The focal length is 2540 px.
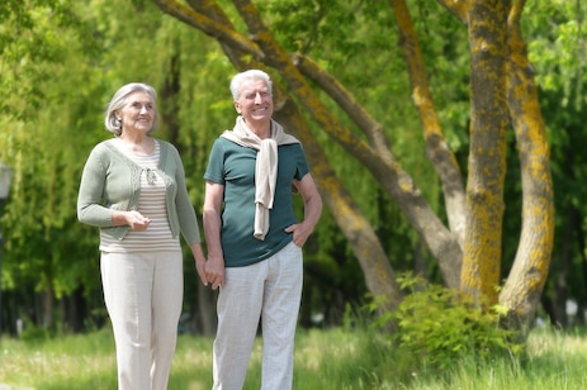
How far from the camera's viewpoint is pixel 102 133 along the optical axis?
41.9 metres

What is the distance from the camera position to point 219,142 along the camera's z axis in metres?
14.9

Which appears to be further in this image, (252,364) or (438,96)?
(438,96)

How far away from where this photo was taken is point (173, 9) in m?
22.2

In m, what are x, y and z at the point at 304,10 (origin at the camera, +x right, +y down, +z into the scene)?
(0.13, -2.05, 28.22)

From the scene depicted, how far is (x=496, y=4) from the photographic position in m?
20.8

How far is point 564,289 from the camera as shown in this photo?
6837 centimetres

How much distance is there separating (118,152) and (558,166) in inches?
1827

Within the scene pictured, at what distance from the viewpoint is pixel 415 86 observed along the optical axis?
24989mm

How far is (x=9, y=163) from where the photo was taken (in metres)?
41.7

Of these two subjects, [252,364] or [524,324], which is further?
[252,364]

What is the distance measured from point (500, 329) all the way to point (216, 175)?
5658 millimetres

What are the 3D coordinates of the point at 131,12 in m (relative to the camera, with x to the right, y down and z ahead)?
(-2.68, -3.03, 42.00)

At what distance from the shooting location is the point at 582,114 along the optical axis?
59.6m

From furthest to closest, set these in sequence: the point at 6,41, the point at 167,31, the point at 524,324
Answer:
the point at 167,31, the point at 6,41, the point at 524,324

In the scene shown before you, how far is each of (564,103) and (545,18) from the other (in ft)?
45.1

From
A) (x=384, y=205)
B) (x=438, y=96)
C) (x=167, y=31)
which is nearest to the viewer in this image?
(x=438, y=96)

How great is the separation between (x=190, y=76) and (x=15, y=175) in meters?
3.60

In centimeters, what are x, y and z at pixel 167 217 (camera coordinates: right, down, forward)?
(-71, 13, 1434)

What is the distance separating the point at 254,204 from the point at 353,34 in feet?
67.5

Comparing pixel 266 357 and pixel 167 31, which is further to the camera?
pixel 167 31

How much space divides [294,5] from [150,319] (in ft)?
46.4

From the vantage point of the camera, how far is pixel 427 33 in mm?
30245
